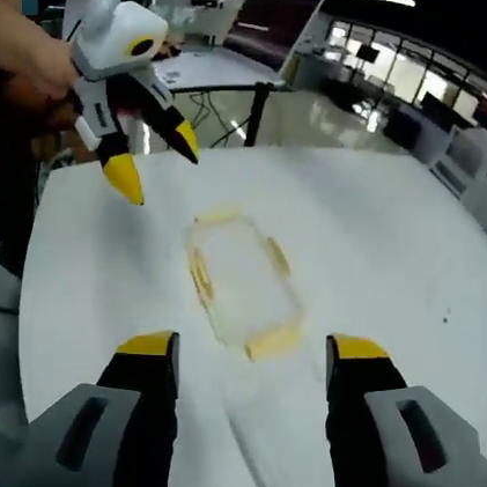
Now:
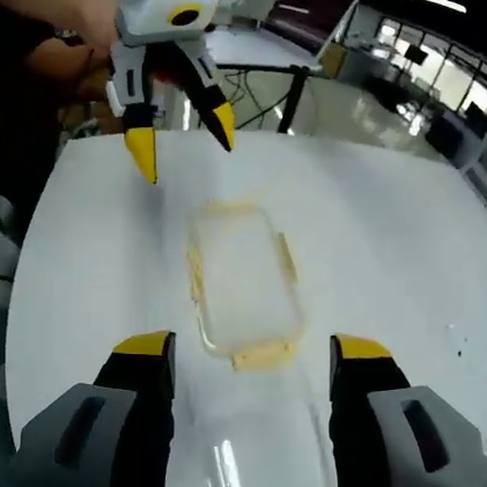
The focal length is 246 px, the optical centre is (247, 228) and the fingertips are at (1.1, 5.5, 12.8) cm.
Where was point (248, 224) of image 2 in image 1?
[236, 233]
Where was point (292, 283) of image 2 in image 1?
[286, 279]
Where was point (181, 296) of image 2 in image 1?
[188, 302]
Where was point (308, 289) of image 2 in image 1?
[301, 281]
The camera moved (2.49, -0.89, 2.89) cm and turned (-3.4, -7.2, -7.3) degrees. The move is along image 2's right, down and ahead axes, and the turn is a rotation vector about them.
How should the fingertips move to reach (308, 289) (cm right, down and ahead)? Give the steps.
In image 1: (301, 281)
Lens distortion: too large to triangulate
Estimated depth ≈ 26.6 cm
Right of the camera ≈ 6.8 cm
Down from the camera ≈ 7.0 cm
Offset = (right, down, depth) - fingertips = (6.8, 7.0, 26.6) - (1.1, 5.5, 12.8) = (5.7, 1.5, 13.8) cm
Would closing now pinch that exact spot? no
